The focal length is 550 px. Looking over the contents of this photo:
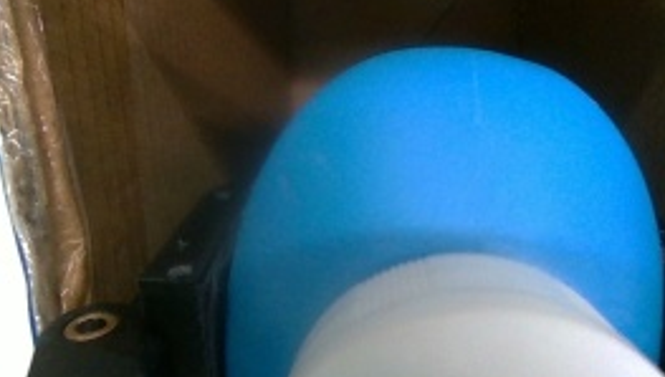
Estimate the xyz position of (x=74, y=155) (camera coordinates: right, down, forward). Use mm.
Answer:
(-30, -4, 65)

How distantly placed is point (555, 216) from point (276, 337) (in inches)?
1.34

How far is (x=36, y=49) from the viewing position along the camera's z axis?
61mm

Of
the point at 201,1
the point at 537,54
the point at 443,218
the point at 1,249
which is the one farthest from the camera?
the point at 1,249

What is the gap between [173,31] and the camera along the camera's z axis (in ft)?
0.31

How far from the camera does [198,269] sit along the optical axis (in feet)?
0.22

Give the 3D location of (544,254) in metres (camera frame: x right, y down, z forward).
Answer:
(0.023, 0.007, 0.059)

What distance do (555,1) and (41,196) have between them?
148 mm

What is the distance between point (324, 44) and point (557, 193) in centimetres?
16.4

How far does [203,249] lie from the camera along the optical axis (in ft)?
0.24

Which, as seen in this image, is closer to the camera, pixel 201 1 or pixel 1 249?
pixel 201 1

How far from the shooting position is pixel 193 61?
10.2 centimetres

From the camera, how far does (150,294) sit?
6.6cm

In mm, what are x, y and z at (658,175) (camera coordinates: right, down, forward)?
(53, -2, 87)

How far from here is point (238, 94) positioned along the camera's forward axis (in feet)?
0.46

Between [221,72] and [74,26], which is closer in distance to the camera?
[74,26]

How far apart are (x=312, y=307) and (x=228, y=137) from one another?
7.6 centimetres

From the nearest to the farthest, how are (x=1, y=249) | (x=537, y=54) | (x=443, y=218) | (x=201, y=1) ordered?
(x=443, y=218)
(x=201, y=1)
(x=537, y=54)
(x=1, y=249)

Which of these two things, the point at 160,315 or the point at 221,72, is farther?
the point at 221,72

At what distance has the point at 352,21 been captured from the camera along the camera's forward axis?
0.21 meters

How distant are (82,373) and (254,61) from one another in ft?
0.39

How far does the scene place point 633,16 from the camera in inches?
3.80

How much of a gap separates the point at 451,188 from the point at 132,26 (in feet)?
0.17
